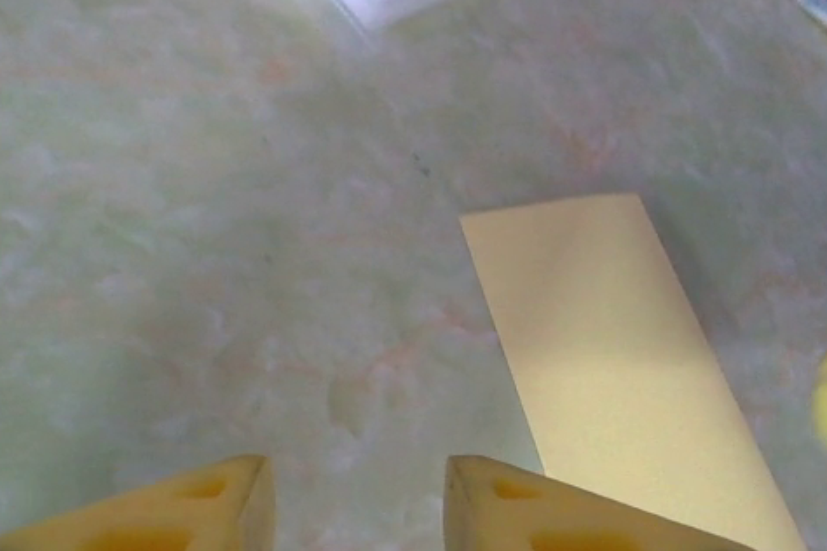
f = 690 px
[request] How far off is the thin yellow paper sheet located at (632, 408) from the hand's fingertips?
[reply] approximately 8.3 inches
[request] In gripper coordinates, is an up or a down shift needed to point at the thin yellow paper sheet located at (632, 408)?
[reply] down
